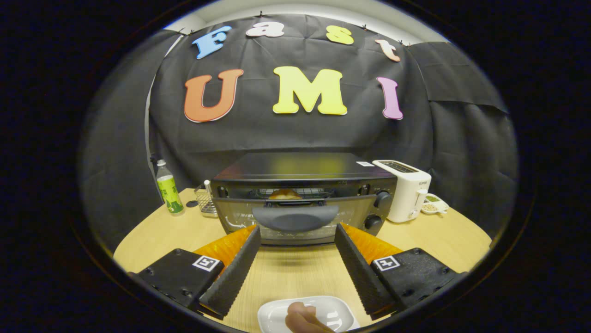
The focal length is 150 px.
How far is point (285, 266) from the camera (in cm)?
23.5
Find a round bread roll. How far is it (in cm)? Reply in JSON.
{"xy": [286, 193], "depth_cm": 21.9}
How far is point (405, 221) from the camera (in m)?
0.328
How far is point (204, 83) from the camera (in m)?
0.501
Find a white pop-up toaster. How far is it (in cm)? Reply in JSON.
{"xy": [413, 181], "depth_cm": 28.7}
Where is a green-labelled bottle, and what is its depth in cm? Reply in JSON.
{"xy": [171, 204], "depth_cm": 33.2}
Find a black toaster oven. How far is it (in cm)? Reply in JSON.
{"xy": [337, 188], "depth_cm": 22.9}
